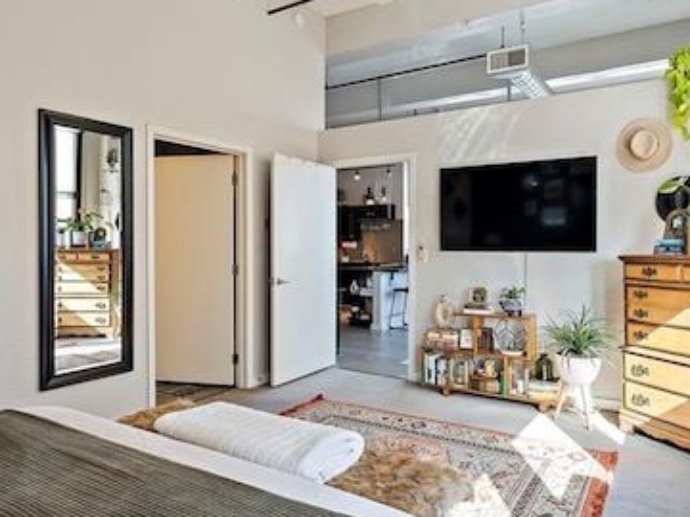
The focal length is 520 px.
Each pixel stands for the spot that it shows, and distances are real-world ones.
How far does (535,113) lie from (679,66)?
1.09 meters

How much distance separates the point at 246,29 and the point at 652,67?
415 cm

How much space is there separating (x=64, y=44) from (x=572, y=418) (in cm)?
425

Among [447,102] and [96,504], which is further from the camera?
[447,102]

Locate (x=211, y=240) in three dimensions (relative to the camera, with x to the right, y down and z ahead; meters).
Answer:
(-1.19, -0.16, 4.73)

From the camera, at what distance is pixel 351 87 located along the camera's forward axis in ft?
24.5

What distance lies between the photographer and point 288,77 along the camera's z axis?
5.07 metres

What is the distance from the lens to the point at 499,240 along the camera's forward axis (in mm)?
4420

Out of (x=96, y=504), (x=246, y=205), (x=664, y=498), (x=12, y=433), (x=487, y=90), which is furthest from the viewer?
(x=487, y=90)

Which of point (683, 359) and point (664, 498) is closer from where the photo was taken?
point (664, 498)

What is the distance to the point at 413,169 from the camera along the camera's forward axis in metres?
4.91

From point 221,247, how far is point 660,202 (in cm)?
356

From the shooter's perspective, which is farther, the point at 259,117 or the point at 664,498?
the point at 259,117

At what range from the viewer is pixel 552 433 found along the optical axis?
340cm

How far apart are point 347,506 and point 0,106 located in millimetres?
3047

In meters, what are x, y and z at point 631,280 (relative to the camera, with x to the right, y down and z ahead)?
(1.92, 0.15, 3.42)

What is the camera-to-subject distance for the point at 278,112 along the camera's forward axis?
16.4ft

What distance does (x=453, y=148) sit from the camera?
15.4 feet

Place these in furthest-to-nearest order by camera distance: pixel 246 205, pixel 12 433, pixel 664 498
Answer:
pixel 246 205 → pixel 664 498 → pixel 12 433

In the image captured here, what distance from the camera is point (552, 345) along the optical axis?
13.6 ft

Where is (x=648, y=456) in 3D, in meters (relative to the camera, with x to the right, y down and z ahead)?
(1.81, 1.18, 3.01)

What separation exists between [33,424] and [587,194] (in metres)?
3.87

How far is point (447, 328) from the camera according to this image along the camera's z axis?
4.51m
